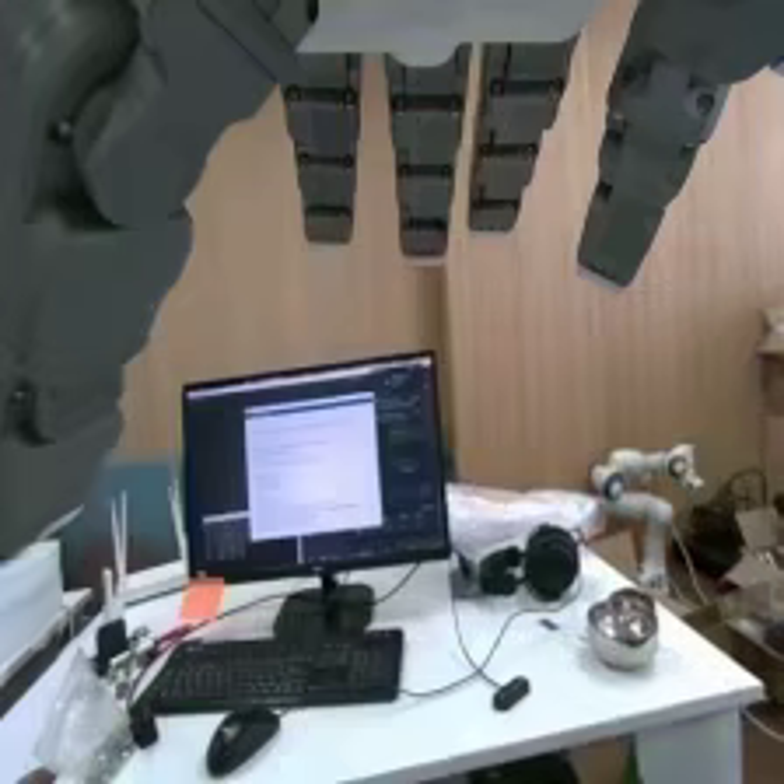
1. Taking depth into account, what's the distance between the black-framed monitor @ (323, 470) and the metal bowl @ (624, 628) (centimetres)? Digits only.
59.2
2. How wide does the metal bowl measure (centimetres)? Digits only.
10.5
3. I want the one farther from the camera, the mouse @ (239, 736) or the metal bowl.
metal bowl
